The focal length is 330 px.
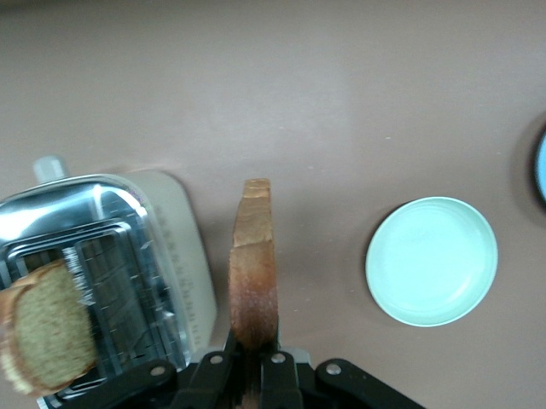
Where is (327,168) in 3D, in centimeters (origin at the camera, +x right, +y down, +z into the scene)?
(7.4, -5.8, 48.1)

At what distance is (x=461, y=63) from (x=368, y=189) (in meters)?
0.224

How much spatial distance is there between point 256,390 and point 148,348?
23.8cm

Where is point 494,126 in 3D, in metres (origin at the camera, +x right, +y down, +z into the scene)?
(0.324, -0.121, 0.486)

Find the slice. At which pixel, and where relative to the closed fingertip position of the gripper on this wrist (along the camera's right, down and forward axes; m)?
[253,273], offset (0.002, -0.037, -0.038)

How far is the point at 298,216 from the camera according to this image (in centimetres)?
48.8

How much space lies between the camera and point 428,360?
531 mm

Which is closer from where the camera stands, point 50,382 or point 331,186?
point 50,382

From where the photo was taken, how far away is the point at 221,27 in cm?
44.8

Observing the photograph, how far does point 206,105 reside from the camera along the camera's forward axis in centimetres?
46.0

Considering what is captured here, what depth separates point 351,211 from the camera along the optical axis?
491 mm

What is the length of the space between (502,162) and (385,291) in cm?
26.4

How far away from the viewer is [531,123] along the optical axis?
489 millimetres

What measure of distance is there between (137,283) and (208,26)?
13.75 inches

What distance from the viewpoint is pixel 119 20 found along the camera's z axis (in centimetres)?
43.9

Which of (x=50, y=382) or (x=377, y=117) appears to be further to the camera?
(x=377, y=117)

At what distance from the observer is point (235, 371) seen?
123 millimetres

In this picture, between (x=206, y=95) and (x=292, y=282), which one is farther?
(x=292, y=282)
